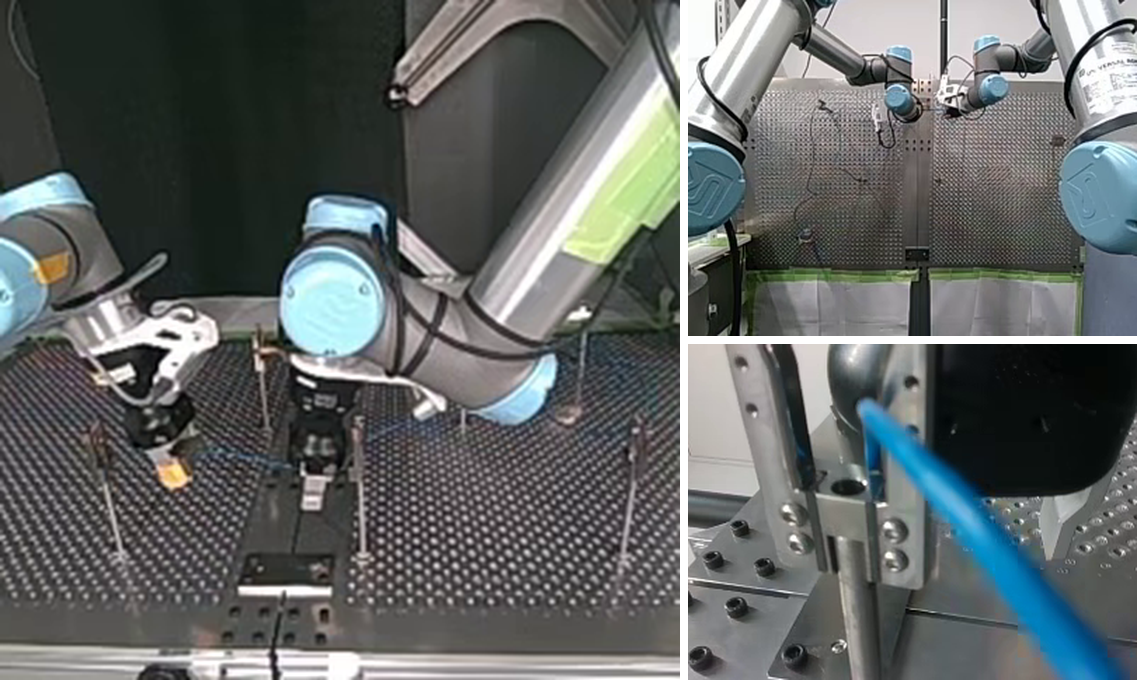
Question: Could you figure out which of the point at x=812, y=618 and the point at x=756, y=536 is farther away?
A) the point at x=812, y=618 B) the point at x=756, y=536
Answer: B

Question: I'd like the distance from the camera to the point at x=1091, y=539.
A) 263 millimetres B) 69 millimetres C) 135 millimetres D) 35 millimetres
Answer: A

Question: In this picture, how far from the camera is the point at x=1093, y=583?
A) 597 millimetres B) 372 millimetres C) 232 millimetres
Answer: C

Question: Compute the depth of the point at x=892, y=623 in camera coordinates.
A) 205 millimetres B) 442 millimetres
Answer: A

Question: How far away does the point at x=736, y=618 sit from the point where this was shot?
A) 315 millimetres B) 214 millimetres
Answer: B

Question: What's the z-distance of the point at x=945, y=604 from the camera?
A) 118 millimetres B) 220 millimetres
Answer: B

